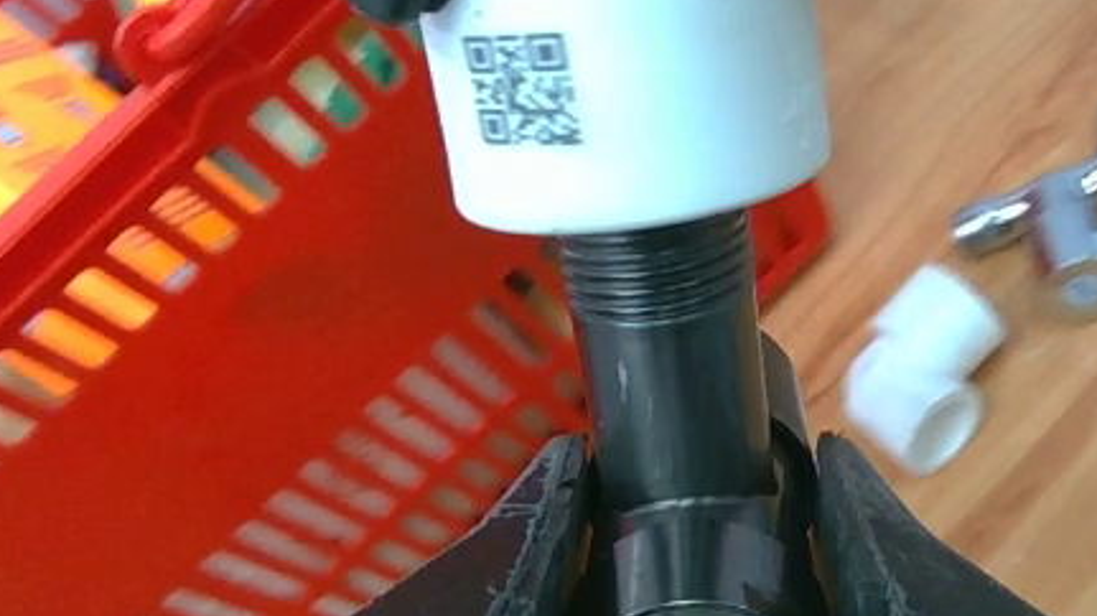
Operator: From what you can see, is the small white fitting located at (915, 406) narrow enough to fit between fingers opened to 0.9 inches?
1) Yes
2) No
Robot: 2)
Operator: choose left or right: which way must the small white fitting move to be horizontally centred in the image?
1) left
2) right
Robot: 1)
